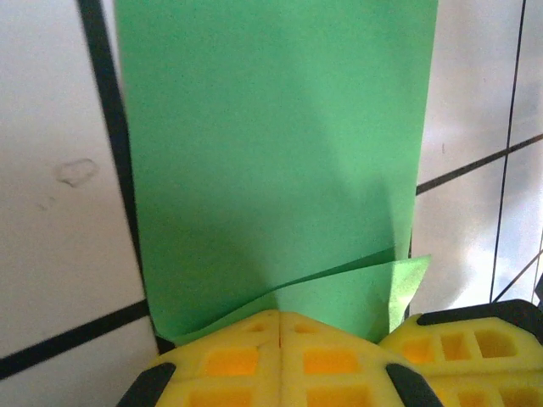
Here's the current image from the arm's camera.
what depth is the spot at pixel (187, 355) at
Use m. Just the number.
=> 0.067
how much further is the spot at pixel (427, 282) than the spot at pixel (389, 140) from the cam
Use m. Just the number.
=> 0.038
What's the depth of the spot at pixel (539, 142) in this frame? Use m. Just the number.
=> 0.219
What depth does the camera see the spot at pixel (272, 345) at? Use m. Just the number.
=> 0.071
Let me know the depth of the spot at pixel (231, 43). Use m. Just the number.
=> 0.072
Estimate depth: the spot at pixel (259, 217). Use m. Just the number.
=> 0.085
